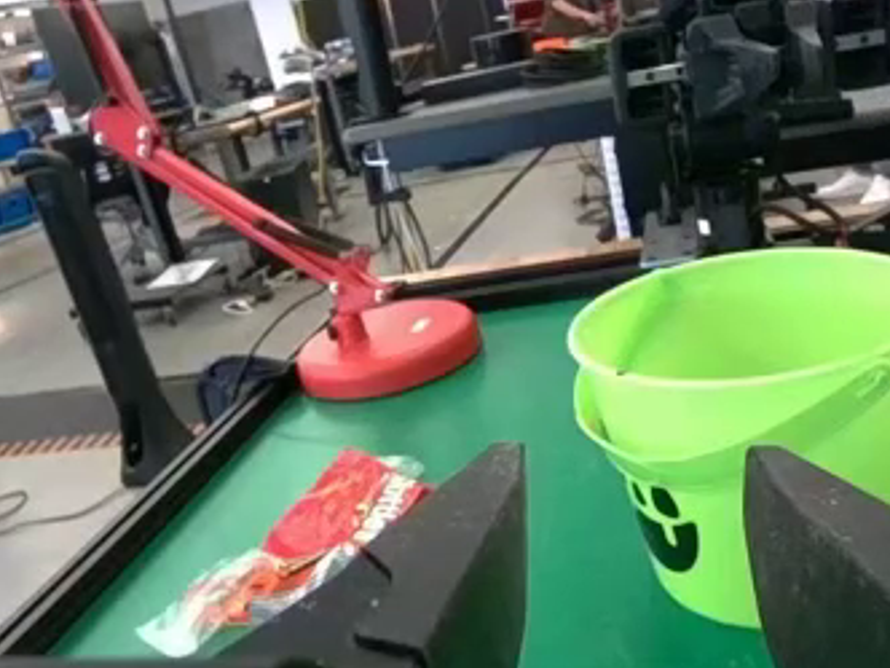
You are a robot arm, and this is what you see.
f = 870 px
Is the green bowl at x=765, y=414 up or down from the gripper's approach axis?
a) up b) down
b
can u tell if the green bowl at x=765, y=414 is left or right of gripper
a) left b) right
b
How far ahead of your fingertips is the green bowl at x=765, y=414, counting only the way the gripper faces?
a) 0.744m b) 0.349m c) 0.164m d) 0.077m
c
